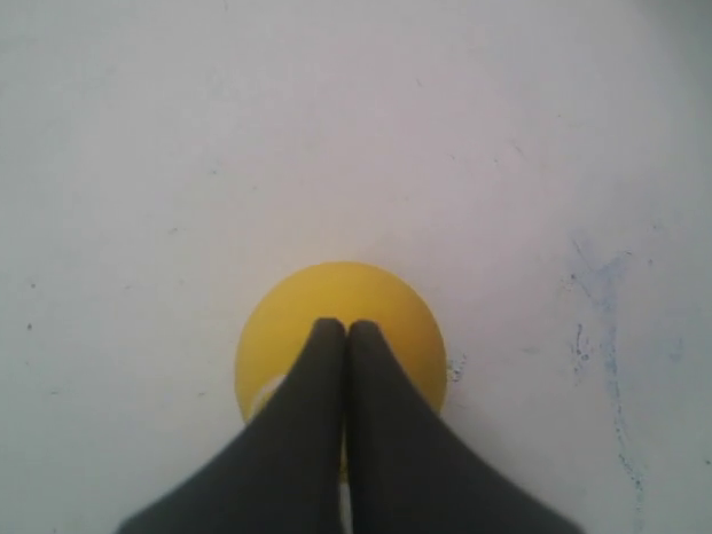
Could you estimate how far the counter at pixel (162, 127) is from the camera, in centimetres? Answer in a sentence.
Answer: The counter at pixel (162, 127) lies at roughly 20.3 centimetres from the camera.
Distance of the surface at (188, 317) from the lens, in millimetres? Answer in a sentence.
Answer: The estimated depth of the surface at (188, 317) from the camera is 198 millimetres.
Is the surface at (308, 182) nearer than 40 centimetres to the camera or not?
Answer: Yes
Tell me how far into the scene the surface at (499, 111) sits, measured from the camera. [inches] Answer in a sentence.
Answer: The surface at (499, 111) sits 8.5 inches from the camera.
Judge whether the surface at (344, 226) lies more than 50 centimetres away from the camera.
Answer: No
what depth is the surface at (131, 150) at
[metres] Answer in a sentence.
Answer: The surface at (131, 150) has a depth from the camera of 0.202 metres.
